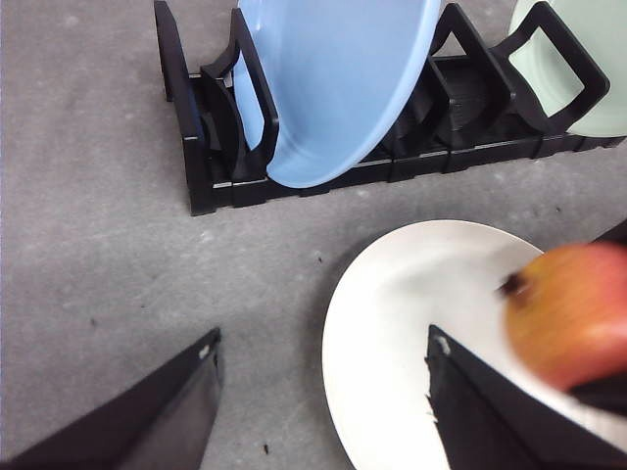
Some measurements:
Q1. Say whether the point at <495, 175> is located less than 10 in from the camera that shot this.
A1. No

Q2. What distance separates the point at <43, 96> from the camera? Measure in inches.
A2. 13.3 in

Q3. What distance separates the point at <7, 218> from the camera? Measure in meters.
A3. 0.287 m

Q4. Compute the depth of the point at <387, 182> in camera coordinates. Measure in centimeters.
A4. 36.4 cm

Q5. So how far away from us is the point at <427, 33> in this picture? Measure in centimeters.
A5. 21.2 cm

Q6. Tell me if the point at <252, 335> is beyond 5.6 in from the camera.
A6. Yes

